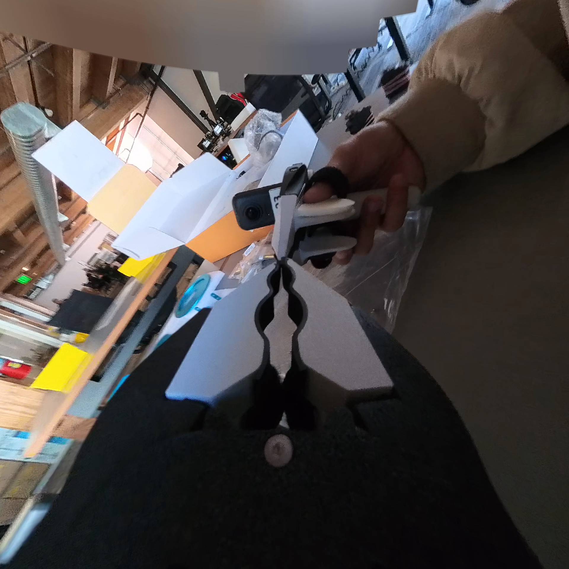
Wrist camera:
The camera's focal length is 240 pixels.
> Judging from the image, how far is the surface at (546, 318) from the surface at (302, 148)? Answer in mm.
549 millimetres
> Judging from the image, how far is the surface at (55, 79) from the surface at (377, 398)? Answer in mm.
7310 millimetres
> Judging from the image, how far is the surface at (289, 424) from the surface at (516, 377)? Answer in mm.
171 millimetres
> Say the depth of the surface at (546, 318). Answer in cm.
14.7 centimetres
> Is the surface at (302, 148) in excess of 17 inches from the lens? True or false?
true
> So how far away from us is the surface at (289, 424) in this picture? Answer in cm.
22.0 centimetres
